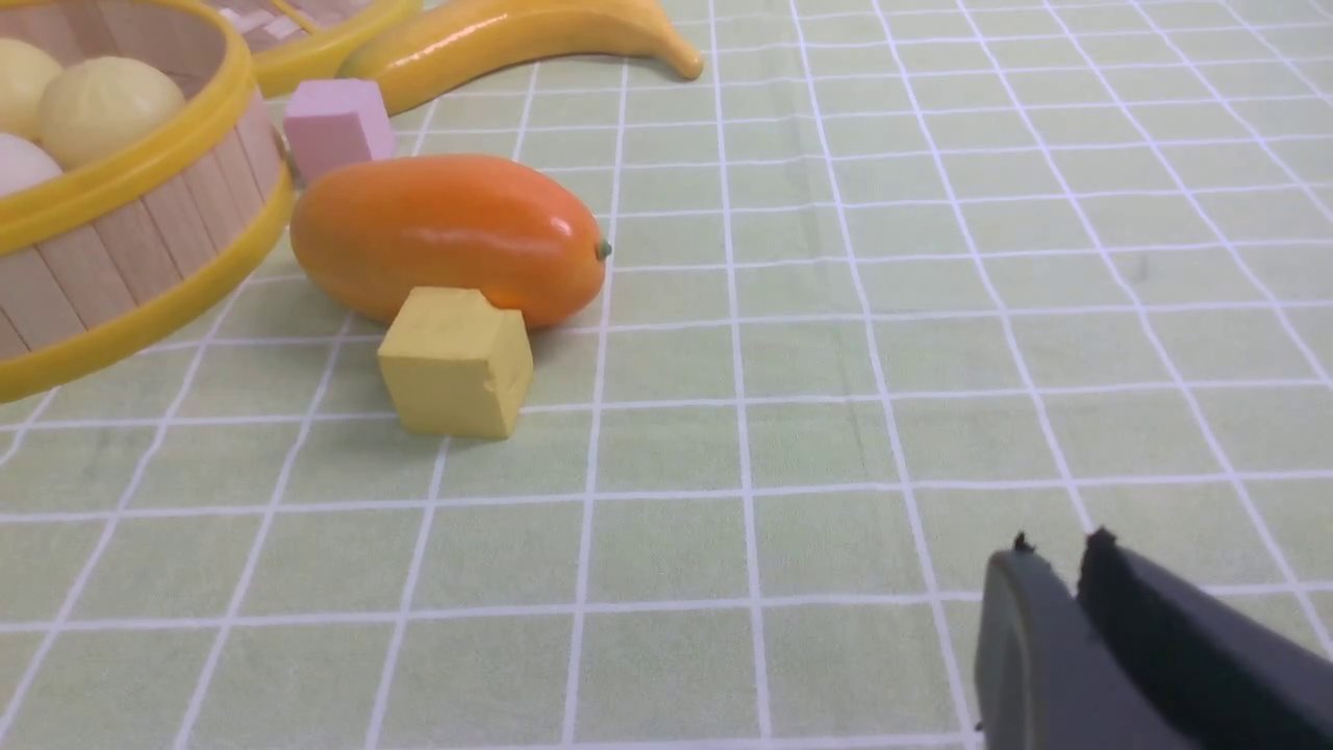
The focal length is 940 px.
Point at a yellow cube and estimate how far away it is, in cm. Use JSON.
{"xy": [457, 360], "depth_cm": 28.6}
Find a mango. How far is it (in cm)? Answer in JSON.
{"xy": [449, 234], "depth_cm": 30.7}
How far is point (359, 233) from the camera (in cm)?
31.6
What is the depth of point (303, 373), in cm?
33.7
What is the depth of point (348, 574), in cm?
27.2
